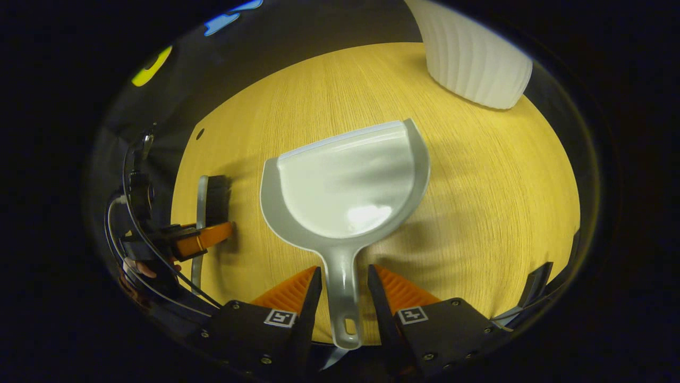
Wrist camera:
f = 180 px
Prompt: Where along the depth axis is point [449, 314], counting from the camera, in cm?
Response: 5.6

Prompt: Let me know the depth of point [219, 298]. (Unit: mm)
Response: 216

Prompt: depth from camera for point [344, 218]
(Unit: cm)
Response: 16.6

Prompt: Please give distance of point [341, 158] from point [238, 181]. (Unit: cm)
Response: 16.4

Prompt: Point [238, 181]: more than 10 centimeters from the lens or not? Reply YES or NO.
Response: YES

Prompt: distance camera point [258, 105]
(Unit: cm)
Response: 26.3

